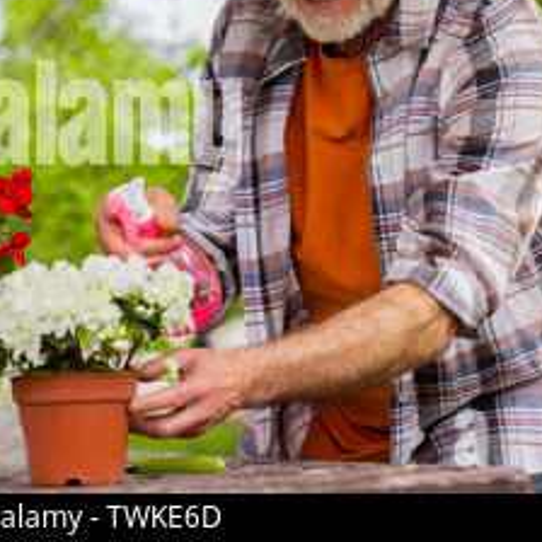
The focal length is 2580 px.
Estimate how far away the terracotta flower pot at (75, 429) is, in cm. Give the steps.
Edges: (11, 392), (136, 392)
Real size ≈ 13.8 cm
Size in pixels = 136 - 11 = 125 px
Depth = focal length * real size / size in pixels = 2580 * 13.8 / 125 = 284.8 cm
